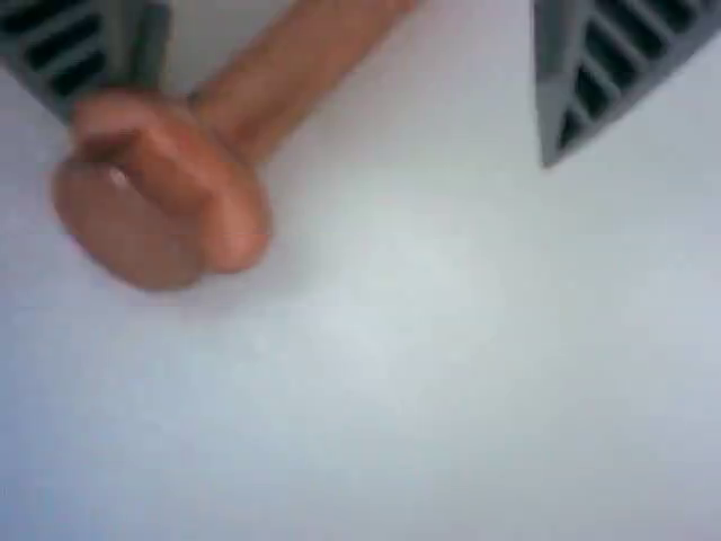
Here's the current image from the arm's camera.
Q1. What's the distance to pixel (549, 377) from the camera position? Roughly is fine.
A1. Its depth is about 10 centimeters.

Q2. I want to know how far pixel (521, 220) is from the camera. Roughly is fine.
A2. About 9 centimeters.

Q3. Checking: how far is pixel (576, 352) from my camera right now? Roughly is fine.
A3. Its depth is about 10 centimeters.

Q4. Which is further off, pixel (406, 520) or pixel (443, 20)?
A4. The more distant is pixel (406, 520).

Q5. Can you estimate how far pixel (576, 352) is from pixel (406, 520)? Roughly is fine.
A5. ~6 centimeters

